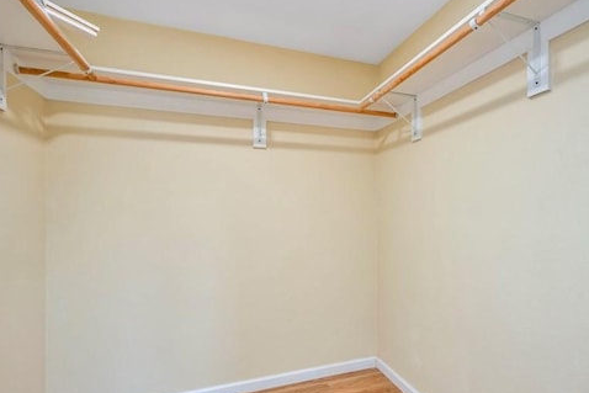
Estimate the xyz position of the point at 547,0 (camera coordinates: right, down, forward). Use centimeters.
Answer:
(93, -71, 106)

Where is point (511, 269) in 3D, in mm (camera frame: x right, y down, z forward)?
(978, 327, 1237)

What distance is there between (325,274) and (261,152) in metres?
1.02

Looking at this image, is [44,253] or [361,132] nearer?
[44,253]

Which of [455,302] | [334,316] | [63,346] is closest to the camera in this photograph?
[455,302]

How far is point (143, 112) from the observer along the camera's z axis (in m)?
2.07

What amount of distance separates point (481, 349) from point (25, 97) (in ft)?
8.64

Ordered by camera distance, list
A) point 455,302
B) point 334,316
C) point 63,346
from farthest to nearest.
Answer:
point 334,316
point 63,346
point 455,302

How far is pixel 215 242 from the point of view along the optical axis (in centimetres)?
213

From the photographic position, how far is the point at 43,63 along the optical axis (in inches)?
69.1

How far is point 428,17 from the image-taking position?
1.86m

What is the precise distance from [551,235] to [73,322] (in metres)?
2.50

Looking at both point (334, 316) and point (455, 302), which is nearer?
point (455, 302)

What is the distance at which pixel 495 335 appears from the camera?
1296 millimetres

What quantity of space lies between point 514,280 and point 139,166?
2.15 meters

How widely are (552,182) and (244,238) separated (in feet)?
5.81

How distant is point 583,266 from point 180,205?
2.09 m

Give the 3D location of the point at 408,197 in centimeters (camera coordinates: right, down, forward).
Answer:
(79, 1, 201)

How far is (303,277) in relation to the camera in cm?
227

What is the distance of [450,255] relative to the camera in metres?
1.61

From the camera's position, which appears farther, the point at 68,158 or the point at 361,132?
the point at 361,132

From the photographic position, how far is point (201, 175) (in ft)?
7.00

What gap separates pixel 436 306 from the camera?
170 centimetres
